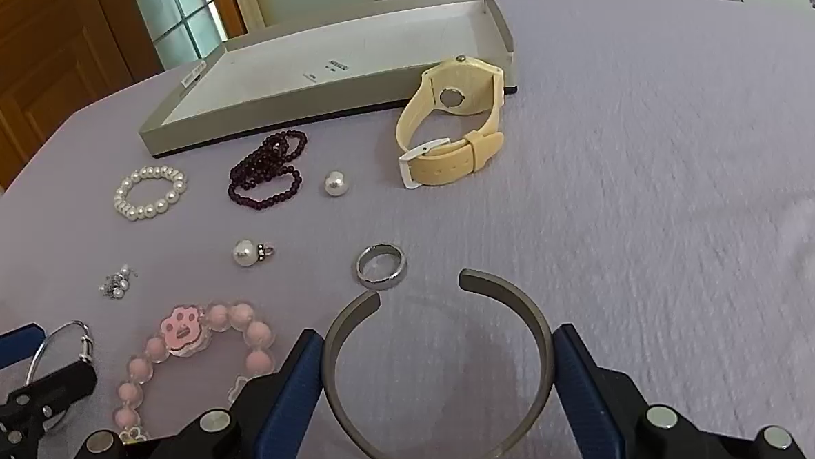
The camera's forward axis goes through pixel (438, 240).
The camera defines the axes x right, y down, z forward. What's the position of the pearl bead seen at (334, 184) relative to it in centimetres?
[-5.4, -2.1, 21.5]
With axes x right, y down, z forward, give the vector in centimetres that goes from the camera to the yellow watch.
[1.3, -8.2, 23.8]
